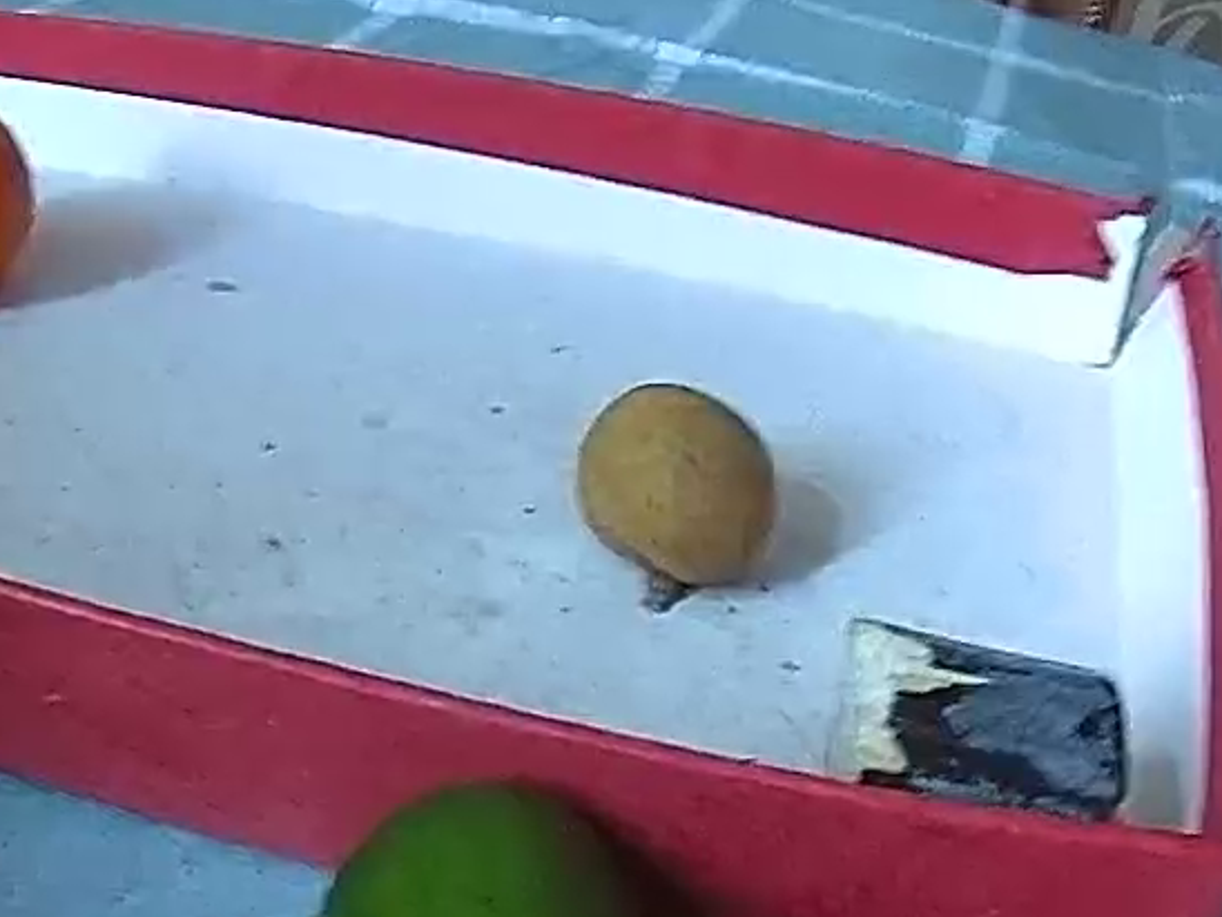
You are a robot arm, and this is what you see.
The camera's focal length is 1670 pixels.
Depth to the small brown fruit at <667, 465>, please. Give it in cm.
23.4

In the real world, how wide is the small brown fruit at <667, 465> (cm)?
2.7

